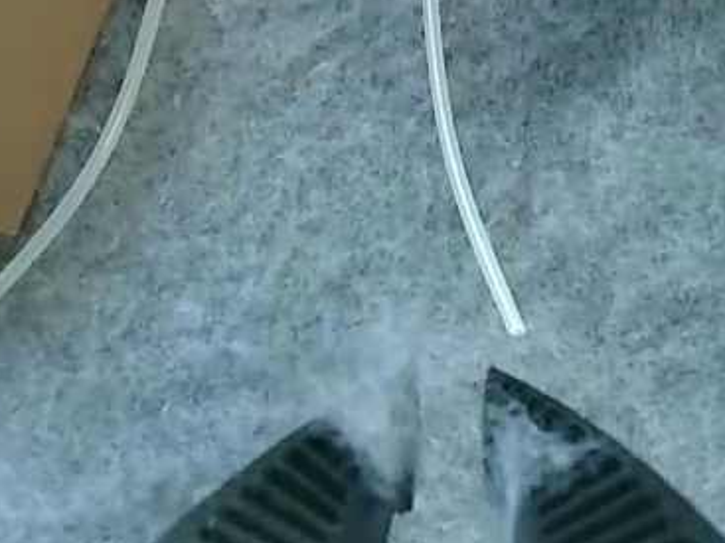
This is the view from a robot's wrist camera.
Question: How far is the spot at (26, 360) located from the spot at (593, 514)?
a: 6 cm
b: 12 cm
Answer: b

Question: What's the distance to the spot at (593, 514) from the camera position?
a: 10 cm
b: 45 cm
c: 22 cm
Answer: a

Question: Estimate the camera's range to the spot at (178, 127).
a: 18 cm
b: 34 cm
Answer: a

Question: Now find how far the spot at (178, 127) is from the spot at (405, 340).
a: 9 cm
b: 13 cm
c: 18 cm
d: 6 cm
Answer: d

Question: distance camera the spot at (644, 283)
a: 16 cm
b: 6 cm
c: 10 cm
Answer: a

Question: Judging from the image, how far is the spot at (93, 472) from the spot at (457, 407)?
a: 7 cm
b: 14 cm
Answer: a

